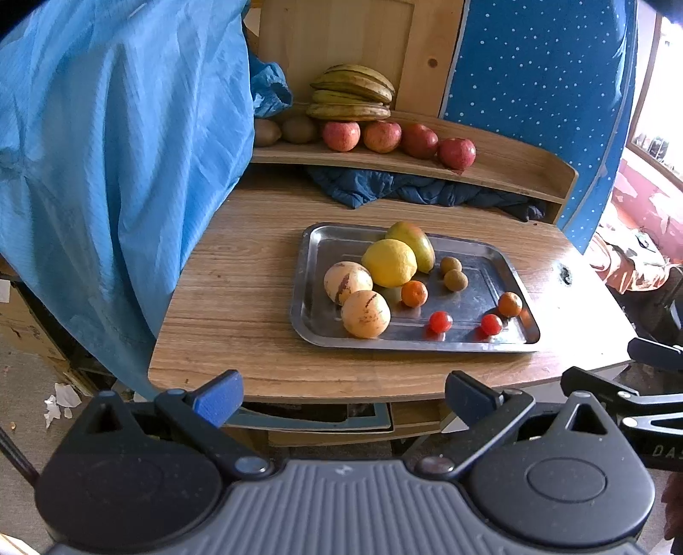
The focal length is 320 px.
Can you tell how far the steel tray at (x=307, y=273) is from the camera?
a: 109.6 cm
b: 36.5 cm
c: 75.9 cm
d: 52.6 cm
=> b
Tell which is farther away: the mango at (x=416, y=243) or the dark blue cloth at (x=384, y=186).
a: the dark blue cloth
b: the mango
=> a
Report the depth value at the lemon at (x=389, y=263).
a: 19.8 cm
b: 34.4 cm
=> b
whats closer to the camera the light blue cloth at (x=107, y=150) or the spot at pixel (x=456, y=282)
a: the spot at pixel (x=456, y=282)
b: the light blue cloth at (x=107, y=150)
=> b
